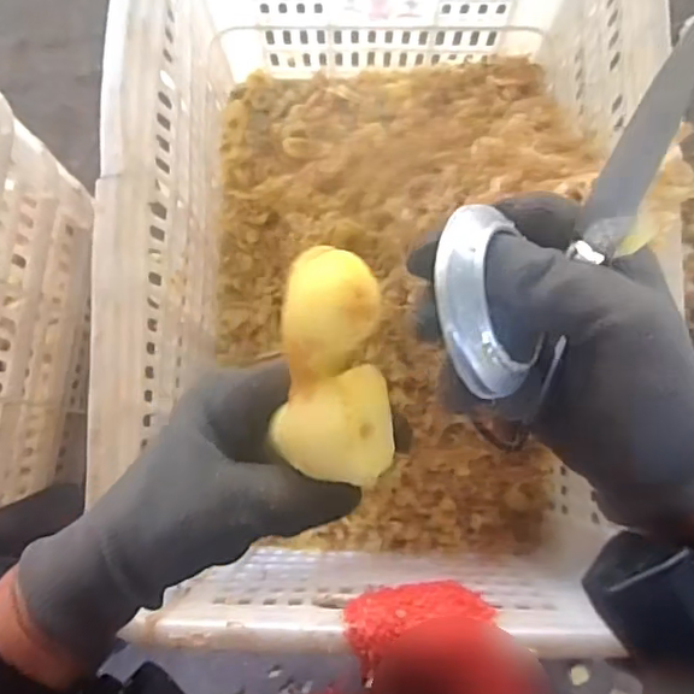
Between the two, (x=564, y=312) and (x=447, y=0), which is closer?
(x=564, y=312)

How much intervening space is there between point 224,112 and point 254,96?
0.037m

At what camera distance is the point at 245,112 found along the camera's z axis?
0.728m

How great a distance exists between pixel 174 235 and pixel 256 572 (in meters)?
0.274

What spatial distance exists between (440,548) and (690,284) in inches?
14.65

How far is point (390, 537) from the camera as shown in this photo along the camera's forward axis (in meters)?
0.657

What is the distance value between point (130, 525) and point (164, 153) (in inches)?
13.25

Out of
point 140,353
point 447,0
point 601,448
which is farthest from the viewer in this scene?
point 447,0

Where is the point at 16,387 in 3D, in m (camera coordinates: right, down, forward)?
(-0.257, 0.032, 0.537)

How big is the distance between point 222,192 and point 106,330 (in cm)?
30.9

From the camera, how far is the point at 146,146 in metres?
0.471

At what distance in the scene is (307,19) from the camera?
25.46 inches

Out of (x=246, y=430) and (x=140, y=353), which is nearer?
(x=246, y=430)

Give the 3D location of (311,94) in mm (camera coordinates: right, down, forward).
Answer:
(-37, -261, 725)

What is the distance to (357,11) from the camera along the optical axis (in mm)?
630

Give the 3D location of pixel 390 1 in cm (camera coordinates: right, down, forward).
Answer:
(3.8, -30.2, 61.6)

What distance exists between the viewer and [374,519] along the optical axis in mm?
659

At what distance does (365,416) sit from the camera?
0.214 meters

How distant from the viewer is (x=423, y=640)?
39.0 cm

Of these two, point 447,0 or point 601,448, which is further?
point 447,0

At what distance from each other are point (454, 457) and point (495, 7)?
0.403 m

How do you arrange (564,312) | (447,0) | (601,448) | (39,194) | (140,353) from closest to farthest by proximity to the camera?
1. (564,312)
2. (601,448)
3. (140,353)
4. (39,194)
5. (447,0)

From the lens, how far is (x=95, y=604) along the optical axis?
25.0cm
